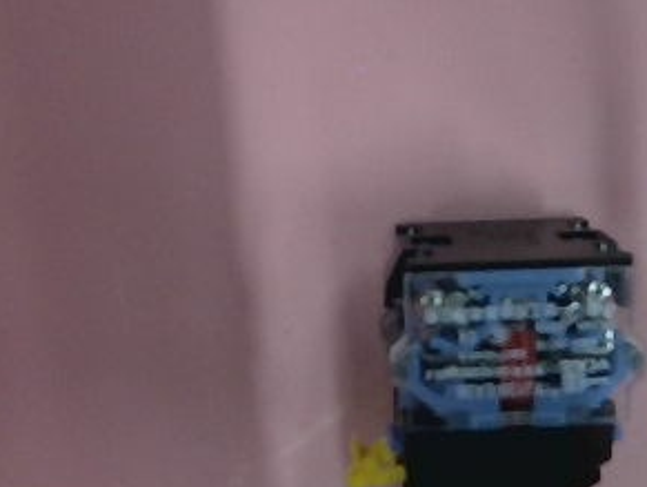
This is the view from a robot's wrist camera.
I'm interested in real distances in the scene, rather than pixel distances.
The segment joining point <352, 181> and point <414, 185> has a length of 10 mm.
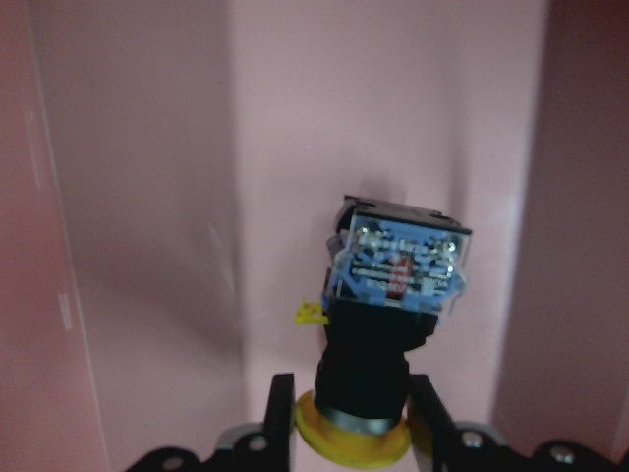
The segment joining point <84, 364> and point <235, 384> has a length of 59 mm.
